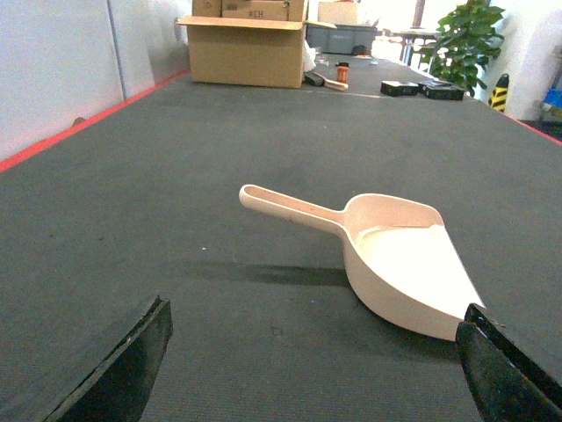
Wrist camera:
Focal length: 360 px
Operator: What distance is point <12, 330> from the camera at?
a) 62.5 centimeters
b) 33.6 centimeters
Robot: b)
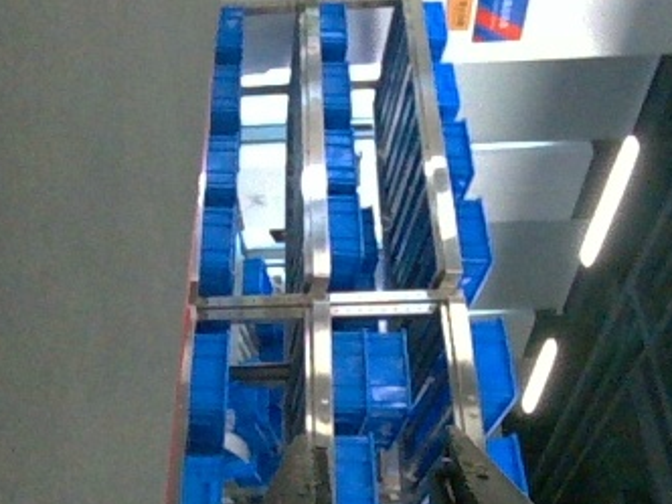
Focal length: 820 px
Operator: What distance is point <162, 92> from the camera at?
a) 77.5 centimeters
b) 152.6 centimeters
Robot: a)
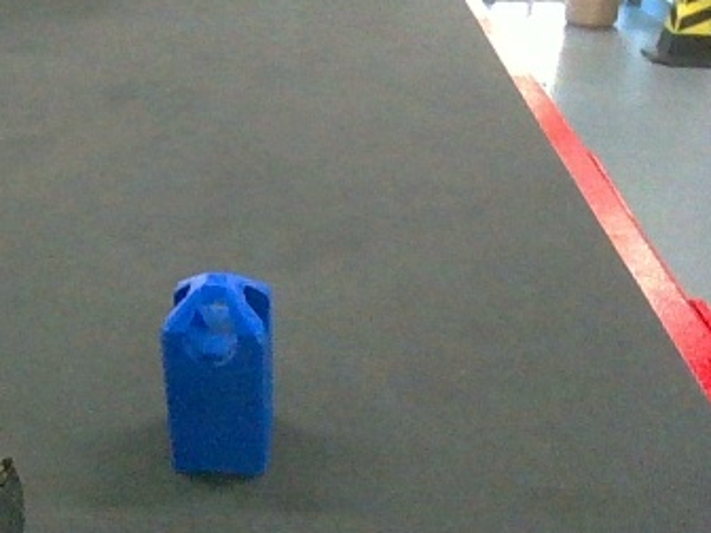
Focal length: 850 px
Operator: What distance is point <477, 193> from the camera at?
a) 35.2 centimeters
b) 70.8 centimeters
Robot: b)
